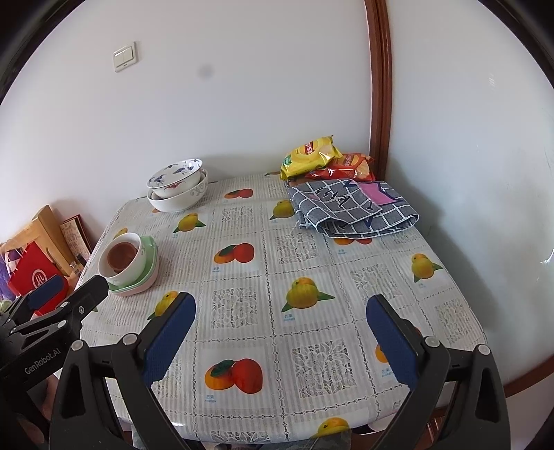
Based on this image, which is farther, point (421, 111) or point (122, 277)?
point (421, 111)

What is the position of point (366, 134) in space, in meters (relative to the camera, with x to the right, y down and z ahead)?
(0.307, -0.368, 0.669)

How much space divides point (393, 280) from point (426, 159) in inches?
15.30

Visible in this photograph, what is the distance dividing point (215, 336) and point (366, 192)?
1.456 ft

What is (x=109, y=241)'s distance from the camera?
19.29 inches

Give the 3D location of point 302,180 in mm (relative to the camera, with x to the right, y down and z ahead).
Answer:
(61, -163, 607)

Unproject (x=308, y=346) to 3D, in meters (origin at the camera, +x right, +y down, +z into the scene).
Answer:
(0.038, 0.156, 0.273)

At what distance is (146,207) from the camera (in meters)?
0.60

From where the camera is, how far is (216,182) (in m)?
0.68

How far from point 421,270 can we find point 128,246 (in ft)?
1.96

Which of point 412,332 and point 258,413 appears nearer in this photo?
point 412,332

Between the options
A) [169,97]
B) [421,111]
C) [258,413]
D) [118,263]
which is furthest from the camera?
[169,97]

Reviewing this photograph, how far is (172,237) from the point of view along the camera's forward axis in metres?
0.48

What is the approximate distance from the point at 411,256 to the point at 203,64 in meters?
0.74

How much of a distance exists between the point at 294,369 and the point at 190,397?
0.509ft

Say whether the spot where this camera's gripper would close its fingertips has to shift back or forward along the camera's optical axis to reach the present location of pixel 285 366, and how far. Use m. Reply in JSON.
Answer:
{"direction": "forward", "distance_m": 0.124}

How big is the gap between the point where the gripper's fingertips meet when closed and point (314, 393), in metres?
0.20

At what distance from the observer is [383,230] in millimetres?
416

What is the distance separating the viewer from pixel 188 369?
24.8 cm

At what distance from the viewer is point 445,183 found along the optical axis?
42.6 centimetres

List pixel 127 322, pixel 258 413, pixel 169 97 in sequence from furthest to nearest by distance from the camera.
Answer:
pixel 169 97 → pixel 127 322 → pixel 258 413

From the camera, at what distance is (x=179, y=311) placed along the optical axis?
0.300 feet

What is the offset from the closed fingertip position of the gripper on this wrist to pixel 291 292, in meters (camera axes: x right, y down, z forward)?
(0.016, 0.057, 0.217)

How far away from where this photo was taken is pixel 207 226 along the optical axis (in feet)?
1.64

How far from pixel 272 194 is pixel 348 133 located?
365 mm

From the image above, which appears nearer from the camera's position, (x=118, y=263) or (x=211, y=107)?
(x=118, y=263)

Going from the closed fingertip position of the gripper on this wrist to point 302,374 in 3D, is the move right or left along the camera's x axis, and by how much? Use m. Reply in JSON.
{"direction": "right", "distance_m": 0.027}
